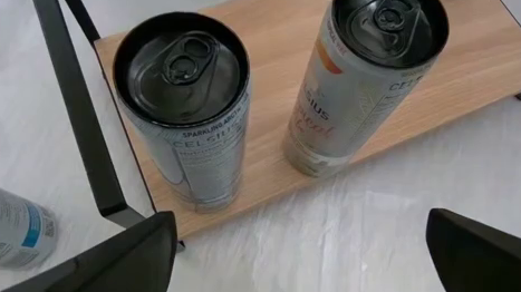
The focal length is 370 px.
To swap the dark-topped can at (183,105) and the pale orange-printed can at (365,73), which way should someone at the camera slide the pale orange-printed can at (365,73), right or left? left
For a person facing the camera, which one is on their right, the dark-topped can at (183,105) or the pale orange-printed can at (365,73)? the dark-topped can
